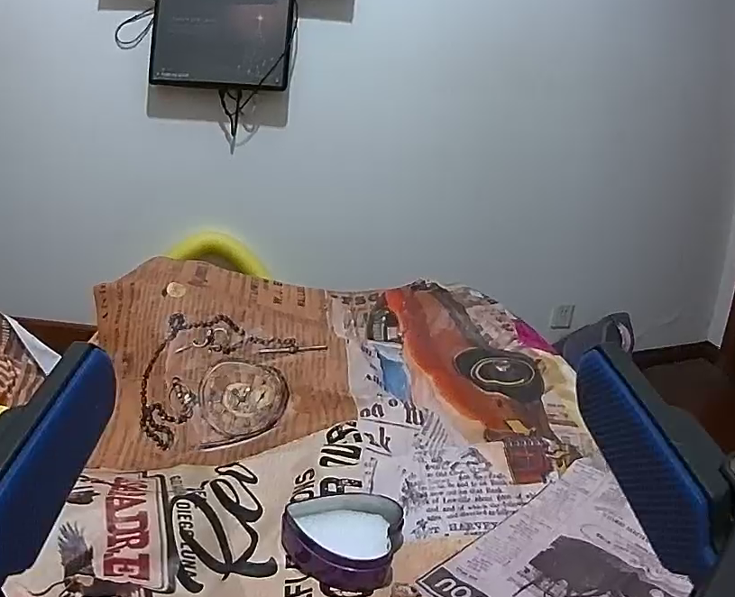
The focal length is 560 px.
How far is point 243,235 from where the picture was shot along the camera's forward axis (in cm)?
163.5

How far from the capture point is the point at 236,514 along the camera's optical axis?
19.30 inches

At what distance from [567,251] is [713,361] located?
0.998 m

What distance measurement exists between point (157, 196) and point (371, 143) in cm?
66.2

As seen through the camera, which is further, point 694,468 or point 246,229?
point 246,229

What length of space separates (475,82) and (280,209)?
72.4 centimetres

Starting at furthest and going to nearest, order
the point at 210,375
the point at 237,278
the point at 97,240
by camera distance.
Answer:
the point at 97,240
the point at 237,278
the point at 210,375

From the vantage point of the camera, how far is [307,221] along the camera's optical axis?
65.27 inches

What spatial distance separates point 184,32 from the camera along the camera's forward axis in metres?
1.323

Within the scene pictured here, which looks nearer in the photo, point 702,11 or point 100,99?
point 100,99

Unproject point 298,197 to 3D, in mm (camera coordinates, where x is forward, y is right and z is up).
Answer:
(1625, -207, 298)

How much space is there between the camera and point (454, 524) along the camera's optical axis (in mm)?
484

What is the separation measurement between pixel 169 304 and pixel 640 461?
0.807 metres

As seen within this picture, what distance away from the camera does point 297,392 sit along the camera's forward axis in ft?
2.538

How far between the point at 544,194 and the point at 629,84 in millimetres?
522

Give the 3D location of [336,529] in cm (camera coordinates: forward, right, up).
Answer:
(44.3, -2.4, -19.9)

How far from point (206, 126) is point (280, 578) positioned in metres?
1.368

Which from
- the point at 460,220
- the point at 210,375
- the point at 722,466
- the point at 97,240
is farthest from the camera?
the point at 460,220

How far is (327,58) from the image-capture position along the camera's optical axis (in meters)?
1.495

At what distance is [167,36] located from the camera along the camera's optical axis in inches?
51.87

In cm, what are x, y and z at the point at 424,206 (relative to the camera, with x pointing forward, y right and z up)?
(171.2, 17.9, 28.4)

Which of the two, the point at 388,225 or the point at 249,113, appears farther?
the point at 388,225

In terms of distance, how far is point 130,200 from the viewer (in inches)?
60.11
